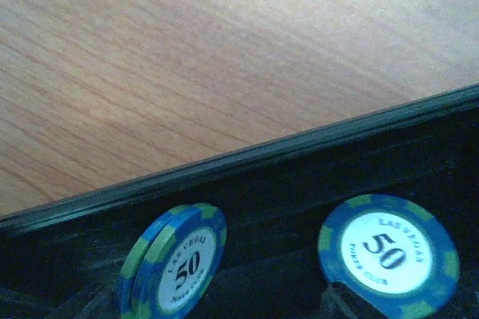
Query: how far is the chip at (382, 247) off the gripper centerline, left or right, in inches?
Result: 2.0 inches right
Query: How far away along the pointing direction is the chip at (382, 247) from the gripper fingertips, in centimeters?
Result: 1.8 centimeters
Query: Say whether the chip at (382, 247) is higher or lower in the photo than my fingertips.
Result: higher
